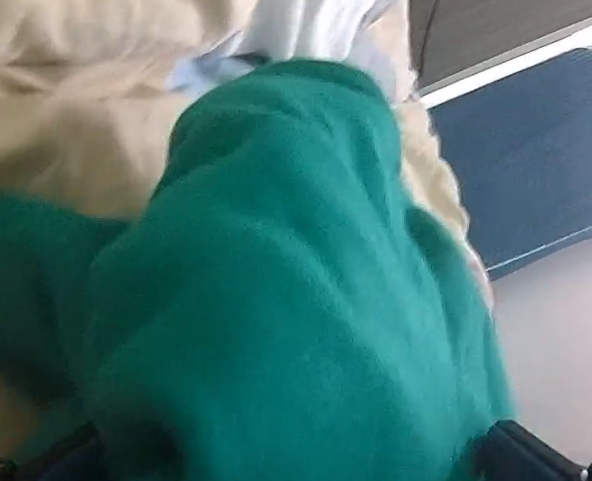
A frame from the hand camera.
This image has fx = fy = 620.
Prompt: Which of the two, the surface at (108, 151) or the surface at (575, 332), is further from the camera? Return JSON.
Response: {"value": "surface at (575, 332)"}

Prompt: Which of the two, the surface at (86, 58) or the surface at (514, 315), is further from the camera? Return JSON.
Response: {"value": "surface at (514, 315)"}

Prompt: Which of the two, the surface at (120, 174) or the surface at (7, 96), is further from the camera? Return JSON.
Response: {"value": "surface at (120, 174)"}

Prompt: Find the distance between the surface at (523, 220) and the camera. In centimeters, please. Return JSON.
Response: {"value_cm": 123.1}

